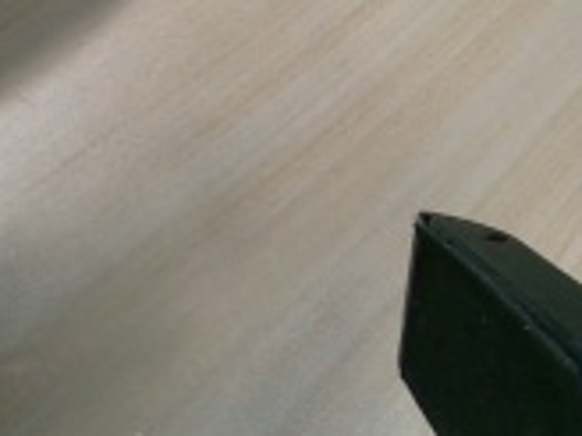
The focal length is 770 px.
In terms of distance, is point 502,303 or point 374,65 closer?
point 502,303

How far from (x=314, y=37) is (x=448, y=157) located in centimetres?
3.6

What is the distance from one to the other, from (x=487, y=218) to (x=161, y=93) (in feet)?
0.235

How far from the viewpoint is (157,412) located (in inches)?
4.89

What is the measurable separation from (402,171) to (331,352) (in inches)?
1.54

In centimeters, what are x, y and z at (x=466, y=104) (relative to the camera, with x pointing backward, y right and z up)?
(-17.0, 3.5, 2.3)

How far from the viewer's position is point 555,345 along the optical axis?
78mm

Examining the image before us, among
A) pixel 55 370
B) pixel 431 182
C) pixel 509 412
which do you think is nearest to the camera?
pixel 509 412

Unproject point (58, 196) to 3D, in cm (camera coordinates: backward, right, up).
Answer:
(-12.3, -3.8, 0.4)

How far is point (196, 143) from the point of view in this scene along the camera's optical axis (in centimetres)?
13.8

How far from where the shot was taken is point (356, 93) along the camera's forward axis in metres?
0.157

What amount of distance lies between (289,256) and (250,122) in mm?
26

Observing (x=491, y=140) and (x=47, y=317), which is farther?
(x=491, y=140)

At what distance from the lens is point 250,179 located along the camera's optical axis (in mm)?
141

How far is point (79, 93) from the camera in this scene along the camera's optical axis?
12.8 centimetres

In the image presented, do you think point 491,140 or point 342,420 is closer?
point 342,420

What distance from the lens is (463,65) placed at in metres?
0.171

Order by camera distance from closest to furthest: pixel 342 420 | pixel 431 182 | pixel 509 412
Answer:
pixel 509 412
pixel 342 420
pixel 431 182

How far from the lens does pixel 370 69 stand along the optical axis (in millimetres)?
160

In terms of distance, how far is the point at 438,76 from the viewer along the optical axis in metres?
0.167

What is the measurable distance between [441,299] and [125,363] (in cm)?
5.3

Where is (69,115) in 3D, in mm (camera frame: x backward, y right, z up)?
(-127, -38, 18)
